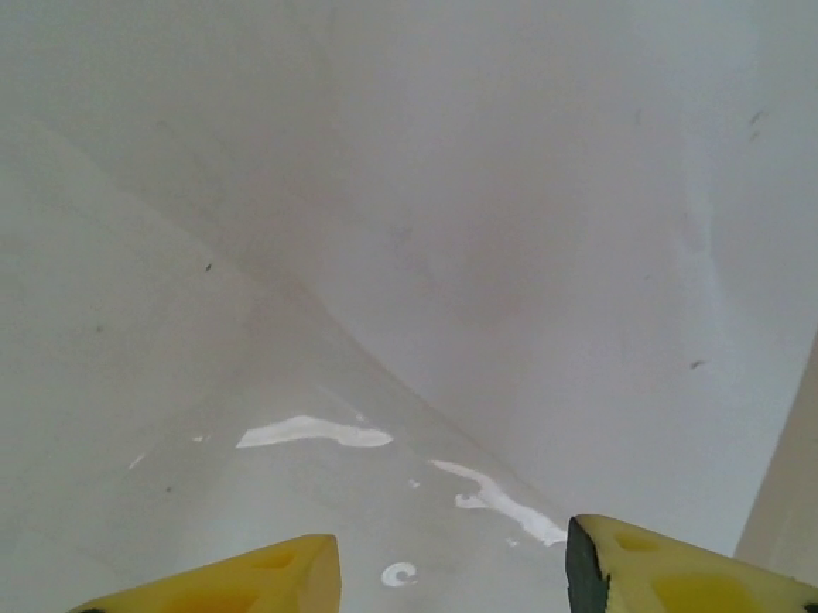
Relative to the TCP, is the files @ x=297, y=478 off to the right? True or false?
false
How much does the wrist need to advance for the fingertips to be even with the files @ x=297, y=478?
36 mm
